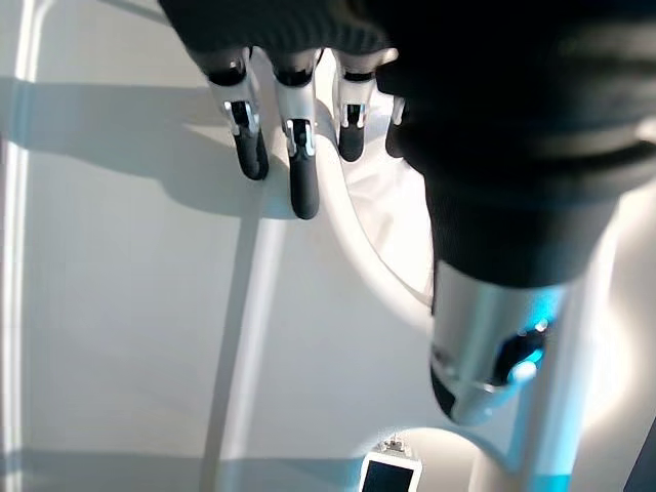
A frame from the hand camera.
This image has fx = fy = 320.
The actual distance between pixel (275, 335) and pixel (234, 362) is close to 3.2 centimetres.
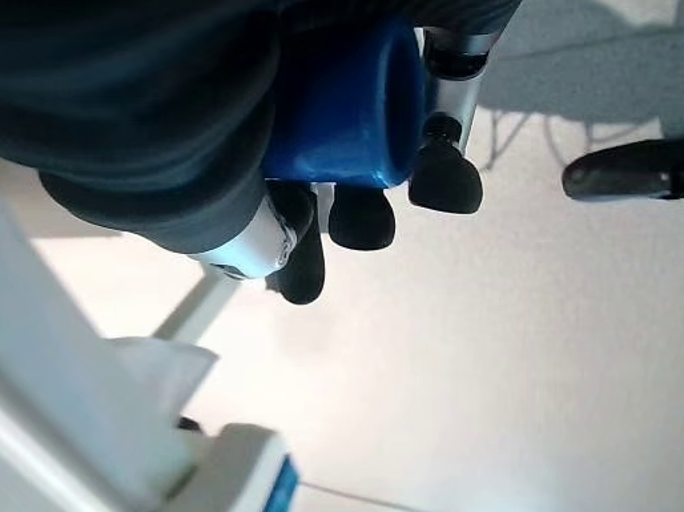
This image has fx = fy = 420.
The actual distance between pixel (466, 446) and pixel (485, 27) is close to 98.3 centimetres.
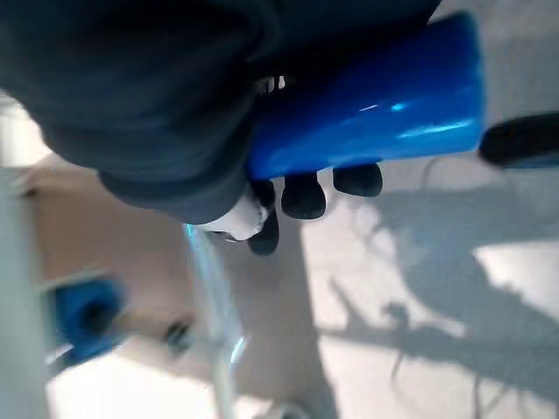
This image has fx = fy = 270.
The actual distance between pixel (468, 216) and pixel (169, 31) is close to 47.6 centimetres.
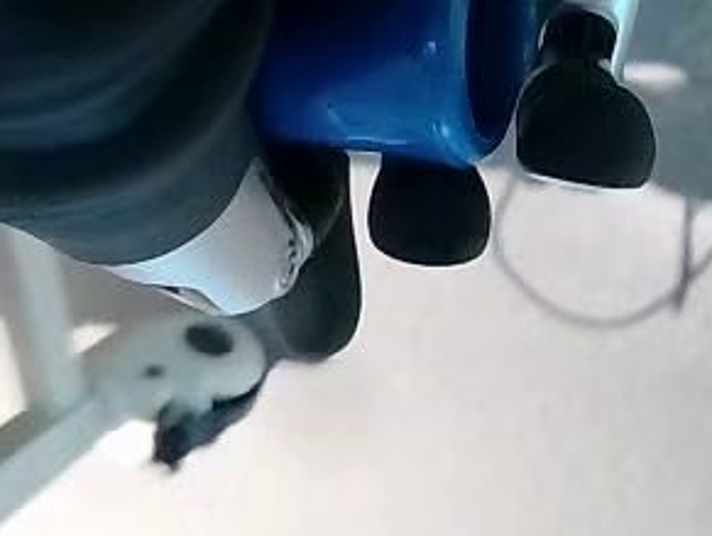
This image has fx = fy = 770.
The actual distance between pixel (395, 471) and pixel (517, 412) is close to 12.0 centimetres.
